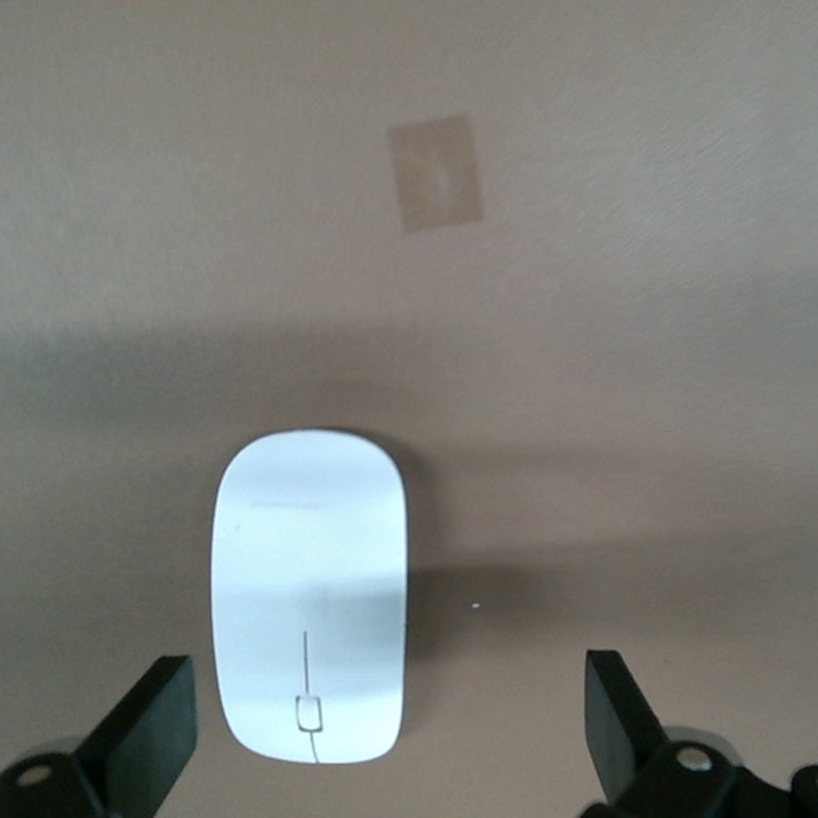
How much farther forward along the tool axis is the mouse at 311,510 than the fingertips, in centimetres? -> 3.6 cm
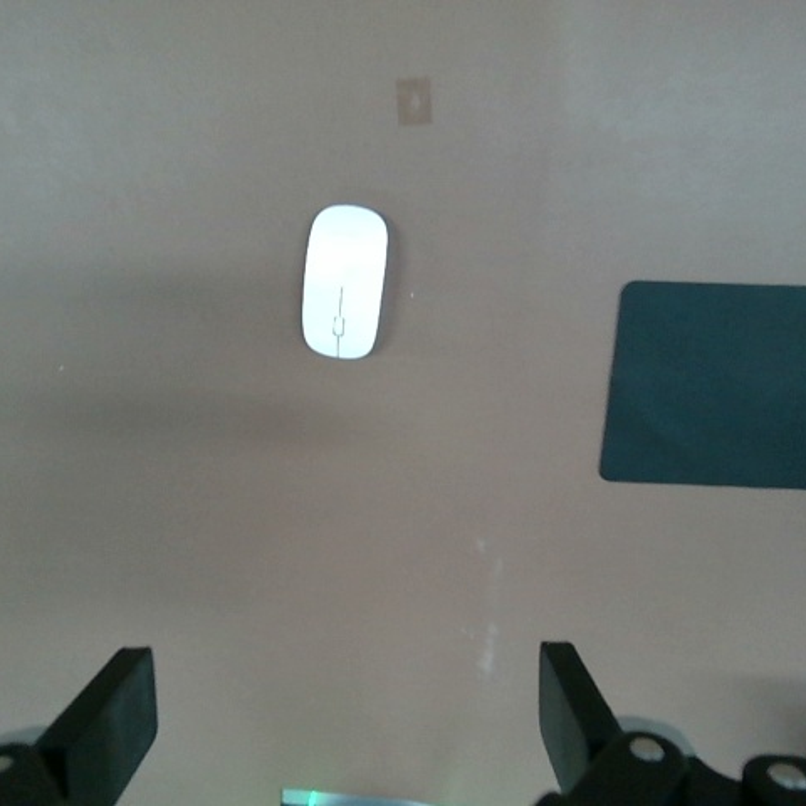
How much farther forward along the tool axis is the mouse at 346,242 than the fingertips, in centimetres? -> 32.0 cm
